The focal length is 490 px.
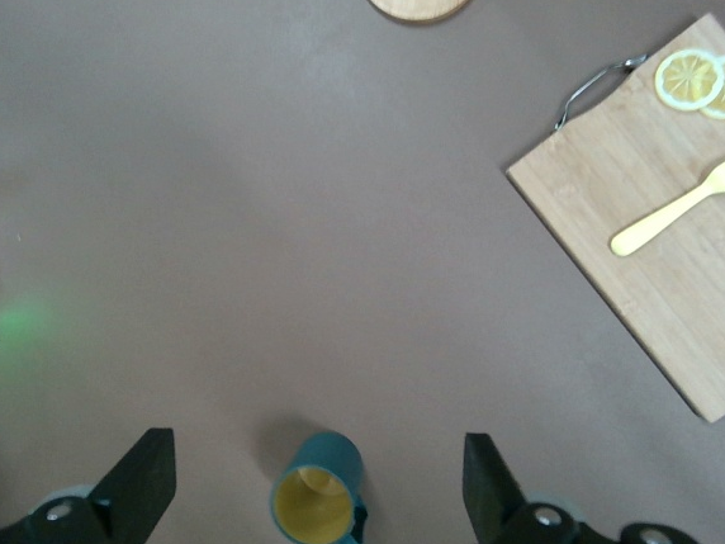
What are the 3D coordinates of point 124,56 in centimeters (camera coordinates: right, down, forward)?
(-27.8, -25.2, 56.4)

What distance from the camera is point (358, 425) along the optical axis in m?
0.55

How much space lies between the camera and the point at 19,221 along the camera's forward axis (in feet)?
1.93

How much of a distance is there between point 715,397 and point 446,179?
13.86 inches

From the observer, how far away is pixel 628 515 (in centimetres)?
52.4

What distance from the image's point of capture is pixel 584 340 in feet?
1.71

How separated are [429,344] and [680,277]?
261 millimetres

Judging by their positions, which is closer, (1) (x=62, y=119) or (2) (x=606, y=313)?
(2) (x=606, y=313)

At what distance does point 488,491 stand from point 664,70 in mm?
518

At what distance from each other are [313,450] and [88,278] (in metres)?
0.34

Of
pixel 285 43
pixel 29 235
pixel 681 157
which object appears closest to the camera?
pixel 681 157

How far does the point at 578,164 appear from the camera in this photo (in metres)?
0.50

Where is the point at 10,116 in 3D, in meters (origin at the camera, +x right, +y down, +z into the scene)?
(-0.428, -0.190, 0.583)

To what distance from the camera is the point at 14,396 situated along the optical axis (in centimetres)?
59.7

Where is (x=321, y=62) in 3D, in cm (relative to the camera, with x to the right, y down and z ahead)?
(-4.6, -23.1, 54.0)

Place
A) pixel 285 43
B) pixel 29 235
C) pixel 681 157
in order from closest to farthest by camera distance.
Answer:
pixel 681 157 → pixel 285 43 → pixel 29 235

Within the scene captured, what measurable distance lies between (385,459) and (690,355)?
0.34 m

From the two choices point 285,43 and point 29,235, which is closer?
point 285,43

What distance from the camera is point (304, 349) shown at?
0.56m

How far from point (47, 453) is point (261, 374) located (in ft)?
0.98

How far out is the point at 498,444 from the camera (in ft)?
1.76

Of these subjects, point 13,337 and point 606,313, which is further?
point 13,337

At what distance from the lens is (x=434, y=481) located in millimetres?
546
